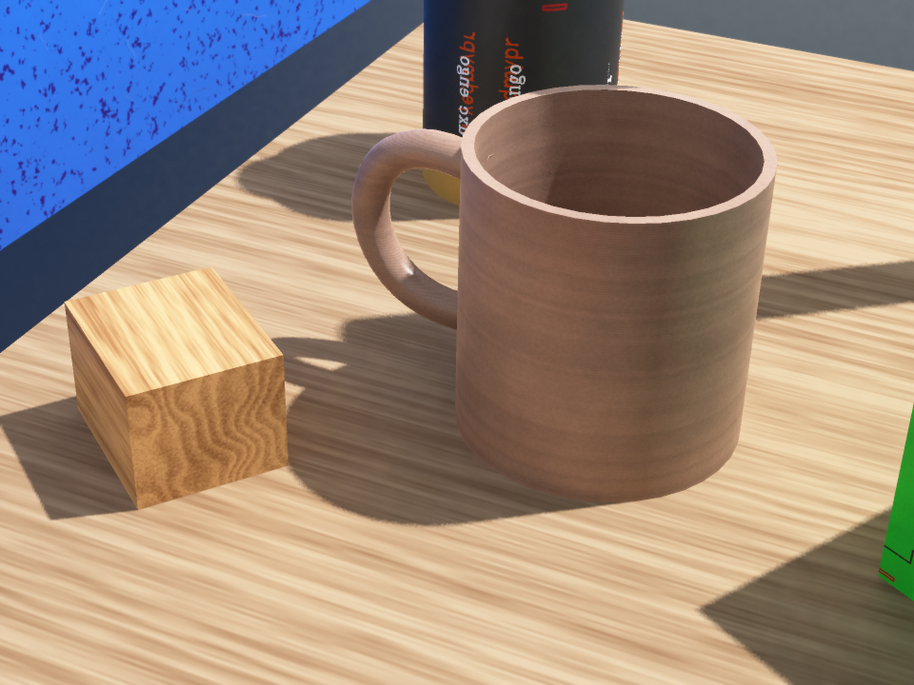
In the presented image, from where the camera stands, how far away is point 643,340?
366 mm

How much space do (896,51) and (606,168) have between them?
0.261 metres

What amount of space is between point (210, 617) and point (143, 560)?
0.084ft

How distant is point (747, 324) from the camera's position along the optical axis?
385mm

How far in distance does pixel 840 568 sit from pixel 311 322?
164 millimetres

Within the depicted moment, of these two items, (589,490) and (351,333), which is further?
(351,333)

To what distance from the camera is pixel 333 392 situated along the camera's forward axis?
0.428 m

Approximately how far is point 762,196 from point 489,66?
0.144 meters

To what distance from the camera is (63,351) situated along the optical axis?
44.2cm

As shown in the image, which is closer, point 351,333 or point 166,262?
point 351,333

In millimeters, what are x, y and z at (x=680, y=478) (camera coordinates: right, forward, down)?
(54, 393, 33)

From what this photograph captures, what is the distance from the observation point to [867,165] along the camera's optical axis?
54.8 cm

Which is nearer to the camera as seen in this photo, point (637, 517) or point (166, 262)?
point (637, 517)

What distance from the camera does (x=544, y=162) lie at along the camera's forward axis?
41.6 centimetres

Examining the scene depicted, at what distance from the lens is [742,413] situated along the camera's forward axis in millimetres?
409

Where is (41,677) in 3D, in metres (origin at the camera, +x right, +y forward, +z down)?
(-0.086, 0.338, 0.070)

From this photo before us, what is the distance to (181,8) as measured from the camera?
91.1 centimetres
